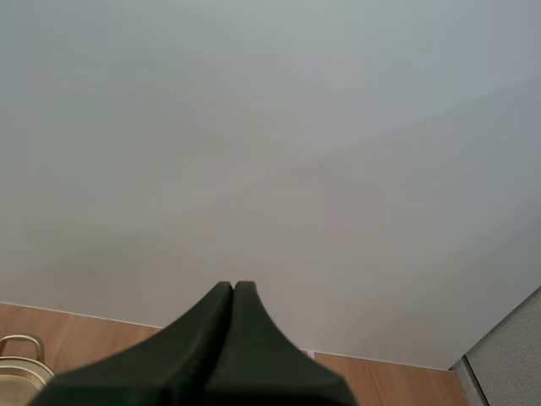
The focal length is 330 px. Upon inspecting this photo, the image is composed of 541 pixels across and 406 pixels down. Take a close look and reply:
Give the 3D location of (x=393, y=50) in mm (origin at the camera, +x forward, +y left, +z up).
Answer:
(272, -101, 131)

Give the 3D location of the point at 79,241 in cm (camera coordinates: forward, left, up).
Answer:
(43.6, 25.9, -4.7)

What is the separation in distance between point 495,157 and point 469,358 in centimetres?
41.0

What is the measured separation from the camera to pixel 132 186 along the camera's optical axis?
374 mm

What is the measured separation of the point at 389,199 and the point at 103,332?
485 millimetres

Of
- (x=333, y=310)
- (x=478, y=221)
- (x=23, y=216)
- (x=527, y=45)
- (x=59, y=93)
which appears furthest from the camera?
(x=333, y=310)

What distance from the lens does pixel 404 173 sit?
1.132 feet

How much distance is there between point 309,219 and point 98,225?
0.268 meters

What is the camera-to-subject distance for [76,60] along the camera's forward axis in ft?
0.947

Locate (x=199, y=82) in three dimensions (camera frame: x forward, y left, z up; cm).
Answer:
(29.6, 6.6, 11.3)

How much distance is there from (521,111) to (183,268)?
16.77 inches

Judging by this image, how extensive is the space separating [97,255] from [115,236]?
54 mm

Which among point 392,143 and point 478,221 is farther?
point 478,221

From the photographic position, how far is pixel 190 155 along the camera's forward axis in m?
0.344

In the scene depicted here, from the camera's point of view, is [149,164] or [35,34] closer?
[35,34]

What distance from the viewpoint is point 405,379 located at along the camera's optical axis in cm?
56.5

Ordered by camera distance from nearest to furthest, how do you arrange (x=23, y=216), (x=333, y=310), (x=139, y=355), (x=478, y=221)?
1. (x=139, y=355)
2. (x=478, y=221)
3. (x=23, y=216)
4. (x=333, y=310)

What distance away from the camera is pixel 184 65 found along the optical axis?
28.7cm

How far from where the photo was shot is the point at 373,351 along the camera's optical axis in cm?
56.7

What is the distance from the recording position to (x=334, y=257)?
16.87 inches

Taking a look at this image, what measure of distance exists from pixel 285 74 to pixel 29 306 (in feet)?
1.832

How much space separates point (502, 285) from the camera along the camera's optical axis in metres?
0.448
